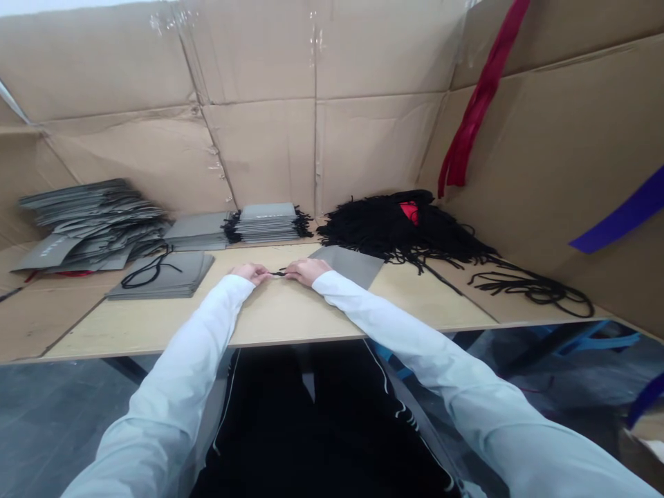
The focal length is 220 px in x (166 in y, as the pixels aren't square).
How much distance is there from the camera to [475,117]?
528 mm

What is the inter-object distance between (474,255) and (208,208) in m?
0.751

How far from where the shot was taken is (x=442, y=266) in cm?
53.4

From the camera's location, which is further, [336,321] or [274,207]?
[274,207]

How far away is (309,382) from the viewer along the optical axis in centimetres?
51.8

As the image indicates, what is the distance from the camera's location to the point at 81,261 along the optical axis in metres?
0.415

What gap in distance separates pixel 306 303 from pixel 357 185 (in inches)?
22.01

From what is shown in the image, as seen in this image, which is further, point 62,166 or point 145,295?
point 62,166

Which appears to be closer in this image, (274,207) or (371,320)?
(371,320)

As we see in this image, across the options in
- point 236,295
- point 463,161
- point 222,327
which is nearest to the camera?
point 222,327

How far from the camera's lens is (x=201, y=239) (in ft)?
1.876

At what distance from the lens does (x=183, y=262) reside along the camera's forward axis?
48.3cm

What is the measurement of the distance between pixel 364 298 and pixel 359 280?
11.4cm

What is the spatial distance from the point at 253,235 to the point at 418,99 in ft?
2.118

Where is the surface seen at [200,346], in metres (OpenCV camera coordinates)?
(-0.174, 0.175, 0.263)

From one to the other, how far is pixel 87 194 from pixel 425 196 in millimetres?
831

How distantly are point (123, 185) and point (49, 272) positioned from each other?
13.95 inches

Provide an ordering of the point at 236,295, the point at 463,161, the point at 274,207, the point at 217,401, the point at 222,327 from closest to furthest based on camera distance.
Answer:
the point at 222,327
the point at 236,295
the point at 217,401
the point at 463,161
the point at 274,207

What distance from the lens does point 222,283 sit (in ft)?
1.149

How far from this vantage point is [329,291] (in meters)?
0.382

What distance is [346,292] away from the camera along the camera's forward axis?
37.1 centimetres

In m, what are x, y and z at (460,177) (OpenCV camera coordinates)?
(0.302, -0.231, 0.608)

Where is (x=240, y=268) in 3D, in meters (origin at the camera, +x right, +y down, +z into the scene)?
(-0.167, 0.049, 0.378)
